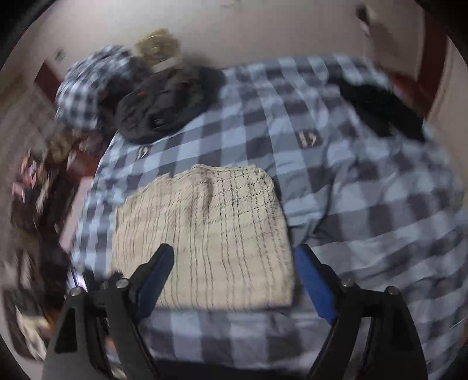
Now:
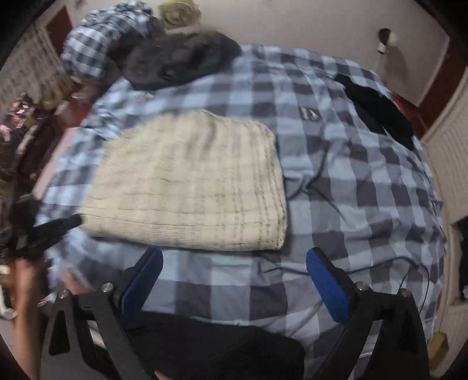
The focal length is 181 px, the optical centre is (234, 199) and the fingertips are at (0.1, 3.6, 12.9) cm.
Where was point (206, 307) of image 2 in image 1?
[229, 355]
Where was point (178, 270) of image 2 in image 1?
[201, 328]
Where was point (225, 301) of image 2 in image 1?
[246, 350]
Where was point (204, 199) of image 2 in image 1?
[211, 266]
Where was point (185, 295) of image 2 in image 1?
[211, 347]
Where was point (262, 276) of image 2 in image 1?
[276, 327]
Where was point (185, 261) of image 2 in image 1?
[205, 320]
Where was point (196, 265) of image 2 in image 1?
[216, 322]
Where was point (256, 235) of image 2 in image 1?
[265, 297]
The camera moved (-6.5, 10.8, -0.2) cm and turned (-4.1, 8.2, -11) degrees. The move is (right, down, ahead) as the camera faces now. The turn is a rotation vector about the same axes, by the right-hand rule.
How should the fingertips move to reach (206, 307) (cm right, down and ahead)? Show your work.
Match in image 1: (229, 355)
Lens distortion: too large to triangulate
Depth by eye ≈ 30.3 cm
Right of the camera ≈ -5.4 cm
Down from the camera ≈ 21.0 cm
Offset = (right, down, depth) - fingertips = (-5.4, 21.0, 30.3) - (0.1, 3.6, 12.9) = (-5.5, 17.4, 17.4) cm
Is that point where the fingertips would close? no
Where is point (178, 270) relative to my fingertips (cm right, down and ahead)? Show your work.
Match in image 1: (201, 328)
Lens distortion: too large to triangulate
Depth by eye ≈ 33.8 cm
Right of the camera ≈ -11.4 cm
Down from the camera ≈ 14.7 cm
Offset = (right, down, depth) - fingertips = (-11.4, 14.7, 33.8) - (0.1, 3.6, 12.9) = (-11.5, 11.1, 20.9) cm
Is that point where the fingertips would close? no
